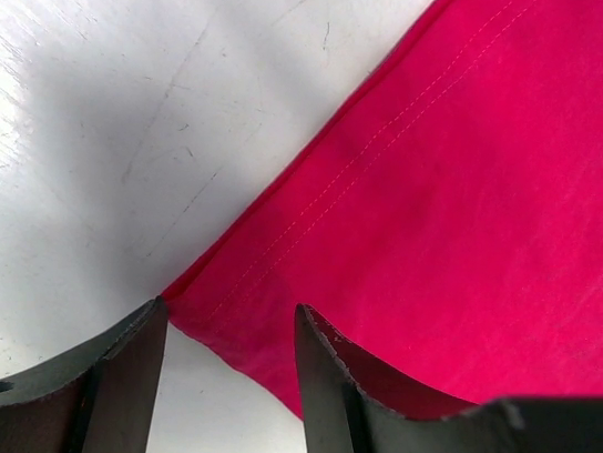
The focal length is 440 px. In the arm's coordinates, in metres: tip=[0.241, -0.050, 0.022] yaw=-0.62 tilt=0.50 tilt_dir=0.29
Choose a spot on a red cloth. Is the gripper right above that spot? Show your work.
Red cloth: at (437, 220)
Where the gripper would land: (218, 288)
Offset right in the image ≈ 0.091 m
Offset up in the image ≈ 0.017 m
Image right, in the arm's axes = (cos(yaw), sin(yaw)) = (cos(-0.62), sin(-0.62)) = (0.814, -0.581)
Image up, in the arm's axes = (-sin(yaw), cos(yaw)) = (0.581, 0.814)
Move = offset right × image right + offset up × image up = 0.091 × (0.814, -0.581) + 0.017 × (0.581, 0.814) = (0.084, -0.039) m
Goal = tip + move = (0.241, -0.050) + (0.084, -0.039) = (0.325, -0.089) m
Distance to move = √(0.084² + (-0.039)²) = 0.093 m
Lined up (within 0.02 m)? 0.093 ≥ 0.02, so no
